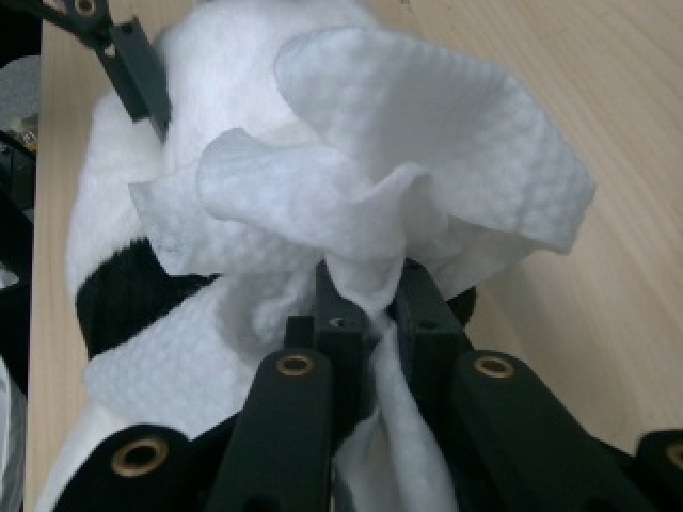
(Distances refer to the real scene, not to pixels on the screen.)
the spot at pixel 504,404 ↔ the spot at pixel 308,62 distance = 6.0 centimetres
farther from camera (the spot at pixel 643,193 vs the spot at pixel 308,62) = the spot at pixel 643,193
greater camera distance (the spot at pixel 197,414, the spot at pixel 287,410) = the spot at pixel 197,414
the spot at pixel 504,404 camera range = 6.3 centimetres
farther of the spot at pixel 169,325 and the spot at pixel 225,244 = the spot at pixel 169,325
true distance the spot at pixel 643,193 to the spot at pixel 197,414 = 21.6 centimetres
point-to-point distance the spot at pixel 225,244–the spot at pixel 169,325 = 4.1 centimetres
